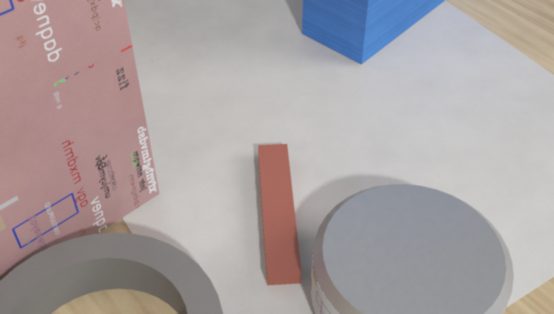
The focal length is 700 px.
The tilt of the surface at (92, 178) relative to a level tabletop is 90°.
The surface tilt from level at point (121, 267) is 90°.
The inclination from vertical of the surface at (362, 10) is 0°.
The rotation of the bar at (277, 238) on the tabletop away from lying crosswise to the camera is 86°.
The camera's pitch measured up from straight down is 44°.
